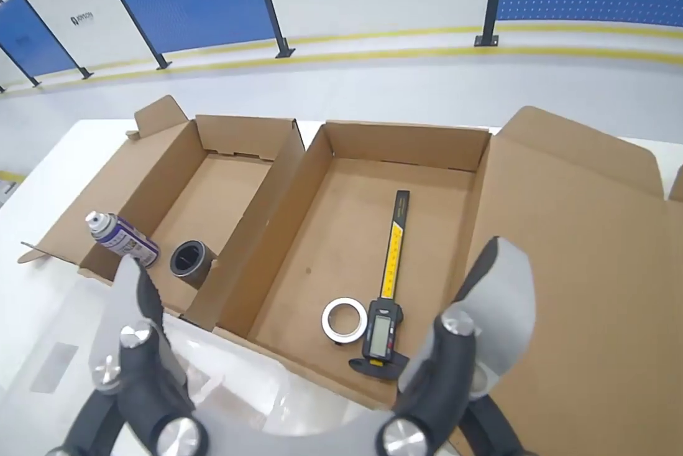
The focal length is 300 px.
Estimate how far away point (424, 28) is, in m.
1.93
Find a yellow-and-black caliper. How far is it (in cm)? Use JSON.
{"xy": [389, 287], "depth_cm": 33.2}
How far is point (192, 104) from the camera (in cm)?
233.8
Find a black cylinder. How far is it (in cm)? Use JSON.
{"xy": [191, 261], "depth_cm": 38.1}
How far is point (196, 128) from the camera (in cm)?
54.0
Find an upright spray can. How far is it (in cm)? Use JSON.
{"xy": [117, 233], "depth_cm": 39.9}
